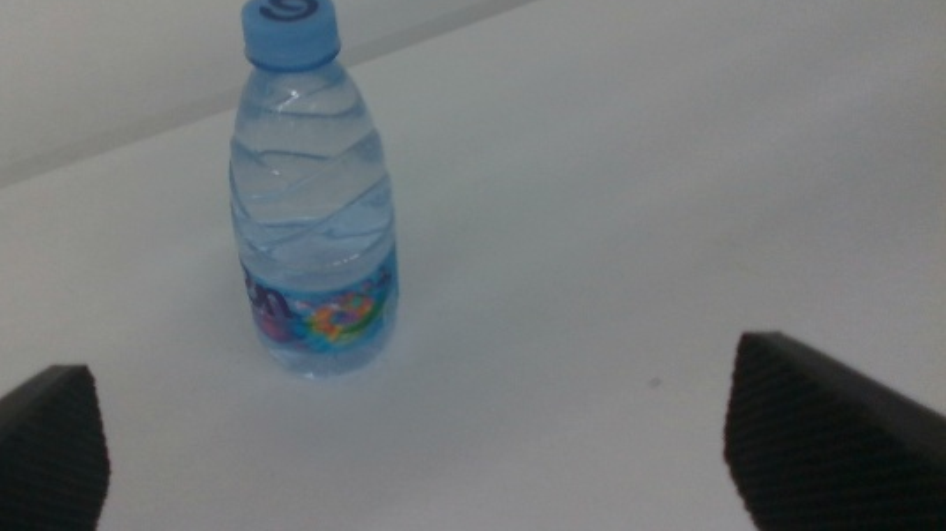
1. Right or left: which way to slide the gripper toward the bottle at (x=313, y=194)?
Left.
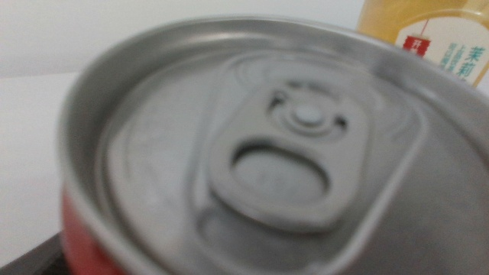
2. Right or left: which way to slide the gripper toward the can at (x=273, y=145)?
Right.
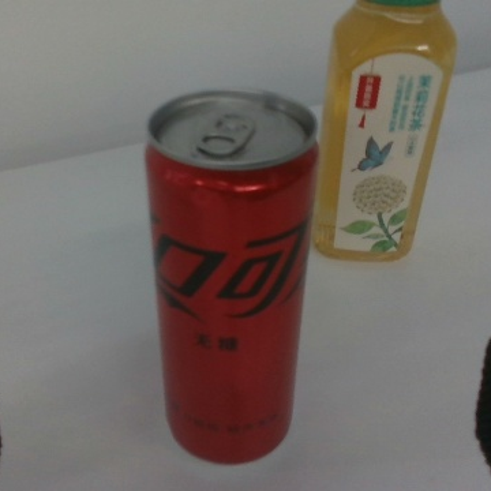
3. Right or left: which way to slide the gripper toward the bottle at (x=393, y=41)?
Right.
